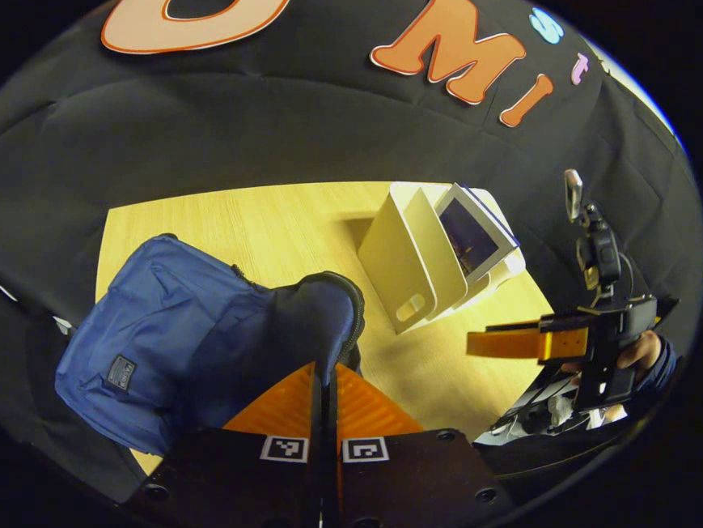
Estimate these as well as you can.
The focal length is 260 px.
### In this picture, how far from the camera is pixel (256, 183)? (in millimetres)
~562 mm.

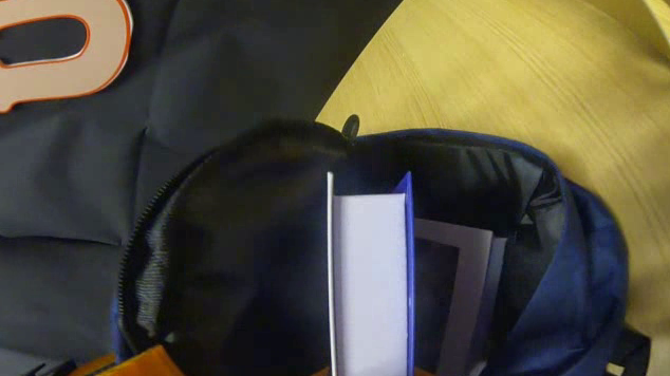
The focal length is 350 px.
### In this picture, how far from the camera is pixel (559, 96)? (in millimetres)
~222 mm.

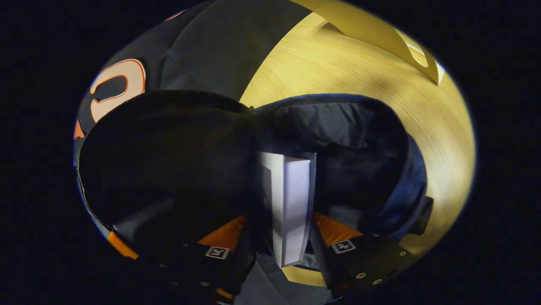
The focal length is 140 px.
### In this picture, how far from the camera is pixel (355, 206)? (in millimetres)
~127 mm.

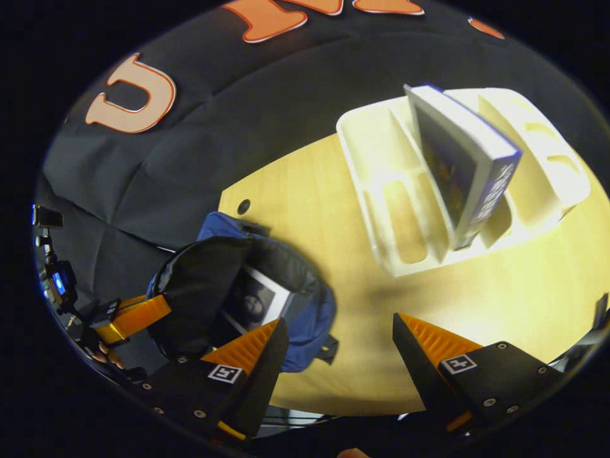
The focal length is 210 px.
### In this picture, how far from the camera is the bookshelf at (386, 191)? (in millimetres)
~355 mm.

